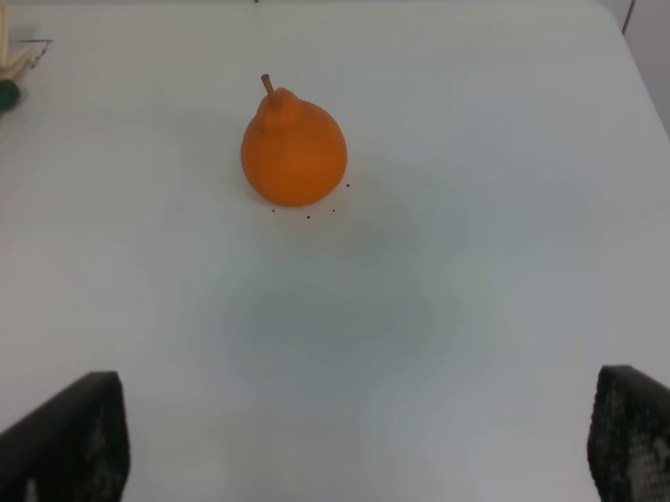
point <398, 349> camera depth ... 41.7 centimetres
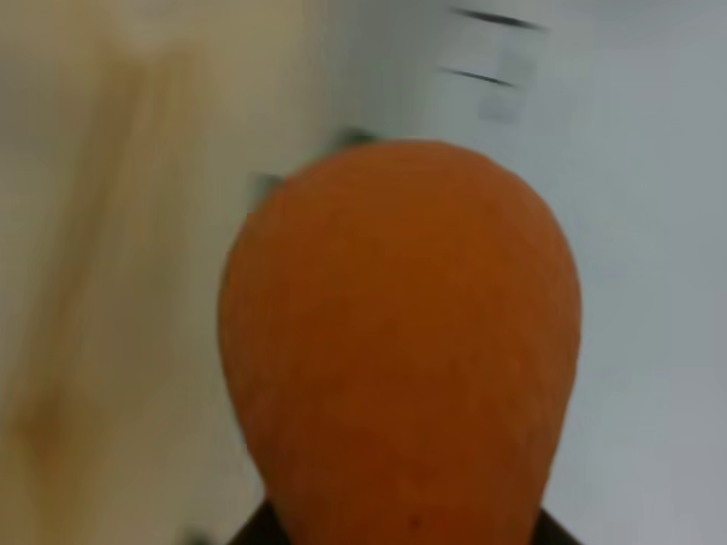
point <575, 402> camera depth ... 32.6 centimetres
